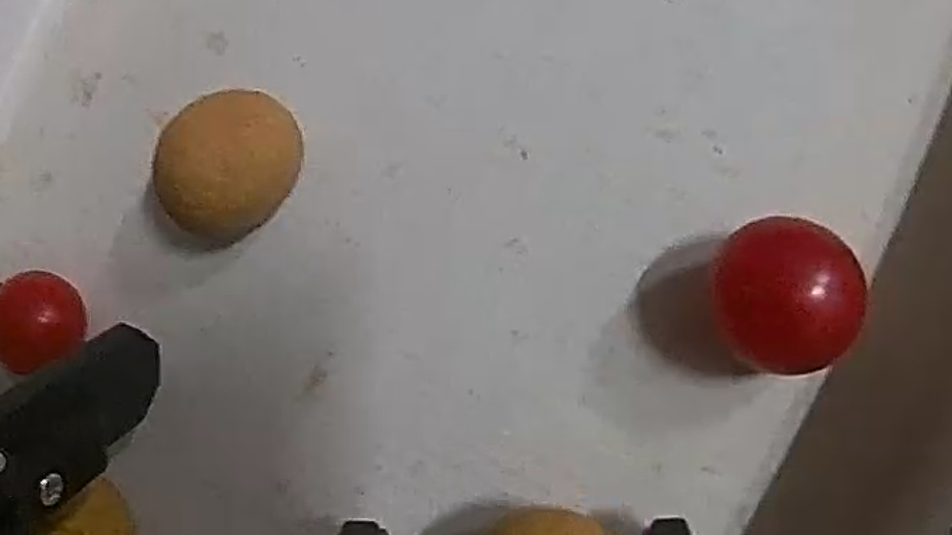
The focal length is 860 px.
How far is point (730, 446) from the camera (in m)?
0.132
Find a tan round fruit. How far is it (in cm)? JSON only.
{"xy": [231, 156], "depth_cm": 13.0}
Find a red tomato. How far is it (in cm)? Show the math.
Pixel: (783, 282)
Edge pixels: (779, 215), (801, 372)
Apparent span = sqrt((801 - 779)^2 + (372 - 215)^2) = 159 px
Actual span ≈ 2.2 cm
Depth = focal length * actual span / apparent span = 860 * 2.2 / 159 = 11.9 cm
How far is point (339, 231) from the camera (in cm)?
14.8
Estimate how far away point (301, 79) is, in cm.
15.2
